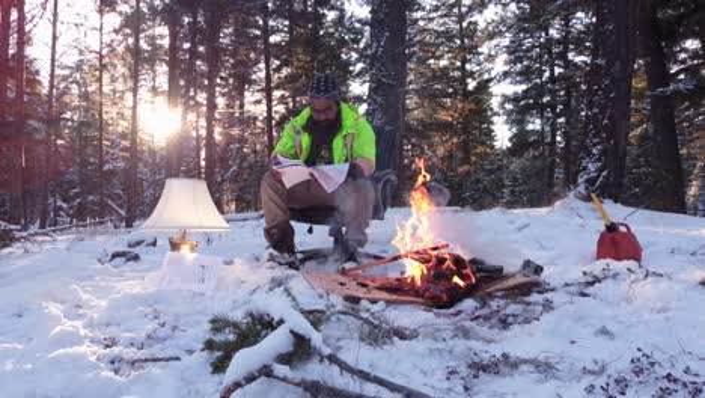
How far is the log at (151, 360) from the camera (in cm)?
201.8
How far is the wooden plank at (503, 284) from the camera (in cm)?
297.7
